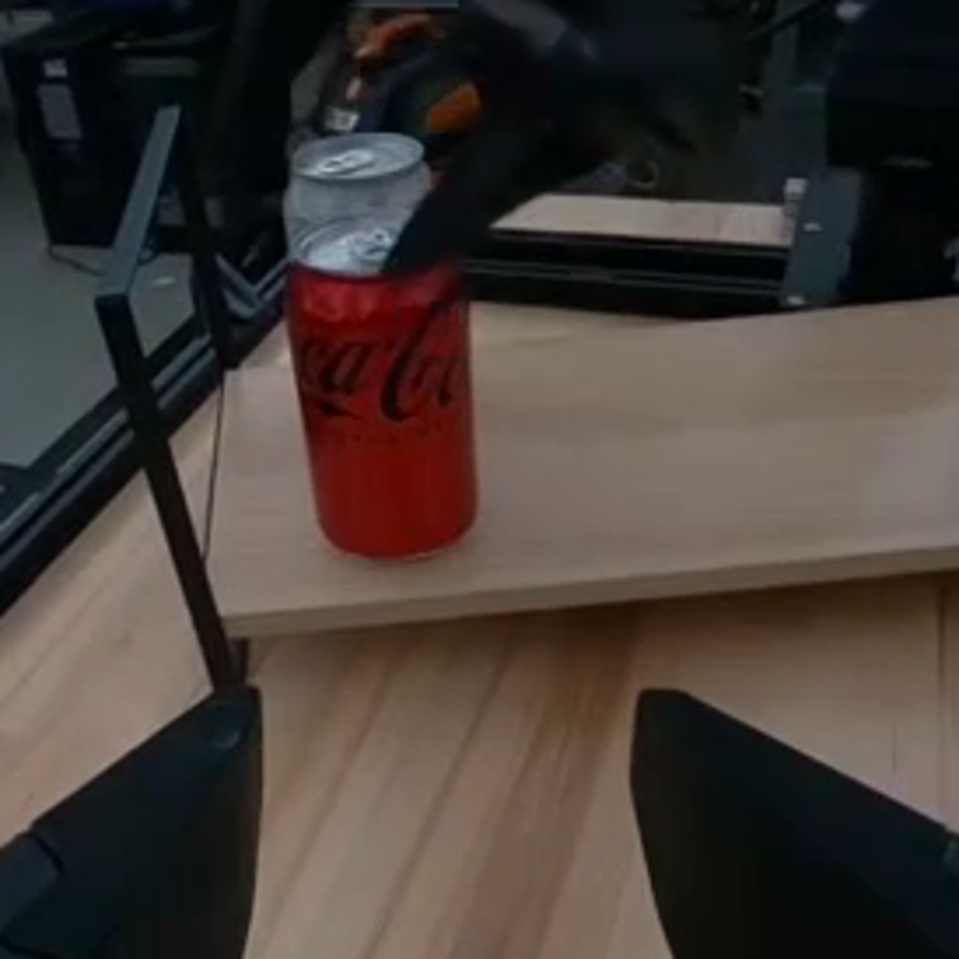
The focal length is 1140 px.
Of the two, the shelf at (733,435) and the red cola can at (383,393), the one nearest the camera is the red cola can.
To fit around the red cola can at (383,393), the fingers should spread 2.5 inches.
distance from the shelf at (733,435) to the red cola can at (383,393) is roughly 7.1 inches
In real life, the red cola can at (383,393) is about 5.1 inches long.
